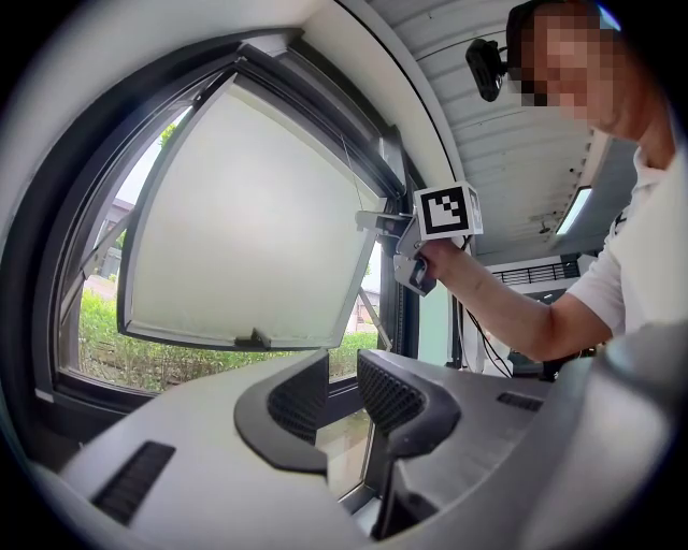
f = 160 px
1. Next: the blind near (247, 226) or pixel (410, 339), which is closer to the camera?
The blind near (247, 226).
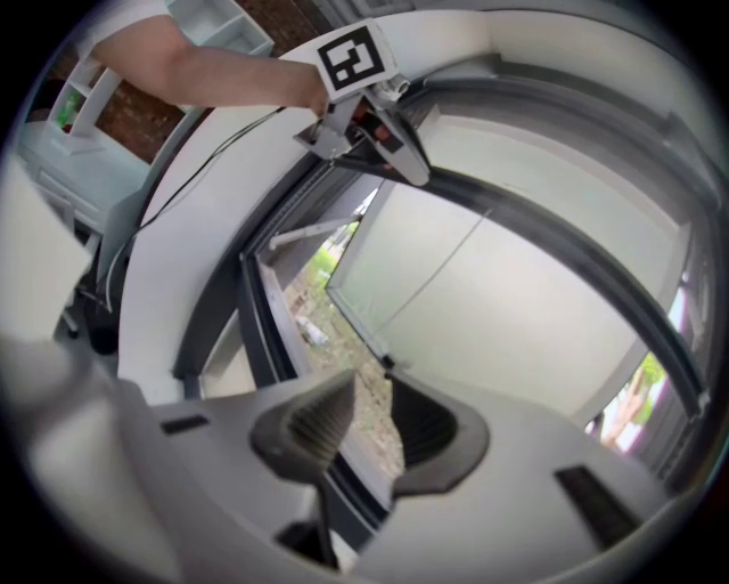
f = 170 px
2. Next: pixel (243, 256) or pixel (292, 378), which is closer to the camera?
Pixel (292, 378).
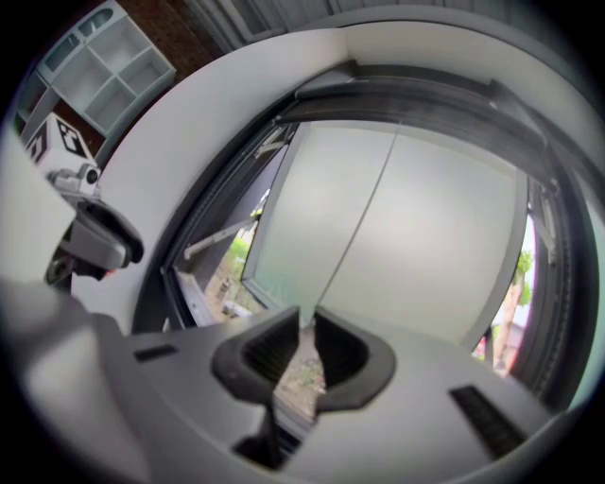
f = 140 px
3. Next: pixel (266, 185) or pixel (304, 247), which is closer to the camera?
Pixel (304, 247).
